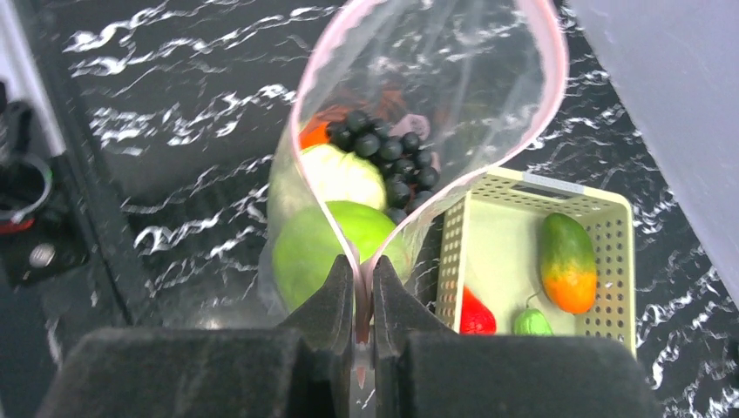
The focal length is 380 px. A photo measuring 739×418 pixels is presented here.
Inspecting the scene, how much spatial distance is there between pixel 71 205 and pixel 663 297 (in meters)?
0.751

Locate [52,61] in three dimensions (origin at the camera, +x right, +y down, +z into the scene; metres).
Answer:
(-0.368, -0.176, 0.433)

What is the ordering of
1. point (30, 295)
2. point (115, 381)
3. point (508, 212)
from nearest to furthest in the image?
point (115, 381) < point (30, 295) < point (508, 212)

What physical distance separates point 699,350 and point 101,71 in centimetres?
84.9

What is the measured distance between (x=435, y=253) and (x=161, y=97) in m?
0.380

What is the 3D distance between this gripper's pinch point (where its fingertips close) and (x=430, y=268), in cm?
32.7

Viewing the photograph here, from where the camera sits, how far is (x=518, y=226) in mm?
496

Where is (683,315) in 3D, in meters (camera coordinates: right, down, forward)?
(0.437, 0.143, 0.520)

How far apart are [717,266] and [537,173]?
0.309 metres

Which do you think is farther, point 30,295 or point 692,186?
point 692,186

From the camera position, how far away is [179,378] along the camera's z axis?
0.031 metres

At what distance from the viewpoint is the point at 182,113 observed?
44.7 centimetres

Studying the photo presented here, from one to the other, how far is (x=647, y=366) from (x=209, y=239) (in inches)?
22.74

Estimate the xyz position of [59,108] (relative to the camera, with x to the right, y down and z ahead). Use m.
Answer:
(-0.352, -0.118, 0.423)

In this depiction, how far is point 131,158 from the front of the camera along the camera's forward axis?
0.425 metres

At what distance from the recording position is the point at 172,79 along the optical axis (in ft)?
1.489

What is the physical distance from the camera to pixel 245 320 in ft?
1.351

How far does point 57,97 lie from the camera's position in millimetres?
426

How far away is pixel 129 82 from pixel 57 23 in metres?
0.109

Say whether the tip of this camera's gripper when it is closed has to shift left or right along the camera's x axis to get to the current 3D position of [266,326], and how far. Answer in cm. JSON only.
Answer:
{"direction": "left", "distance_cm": 11.2}

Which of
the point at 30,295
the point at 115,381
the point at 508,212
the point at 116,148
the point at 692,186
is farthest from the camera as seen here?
the point at 692,186

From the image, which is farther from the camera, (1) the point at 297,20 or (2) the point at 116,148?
(1) the point at 297,20

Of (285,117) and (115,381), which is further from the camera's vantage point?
(285,117)

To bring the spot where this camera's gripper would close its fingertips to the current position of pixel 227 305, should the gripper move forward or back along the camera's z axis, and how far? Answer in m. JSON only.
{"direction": "forward", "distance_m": 0.262}

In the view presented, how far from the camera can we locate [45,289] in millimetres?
382

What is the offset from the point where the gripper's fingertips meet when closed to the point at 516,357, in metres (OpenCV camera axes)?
(0.014, -0.007, -0.117)

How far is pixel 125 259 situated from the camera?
403 millimetres
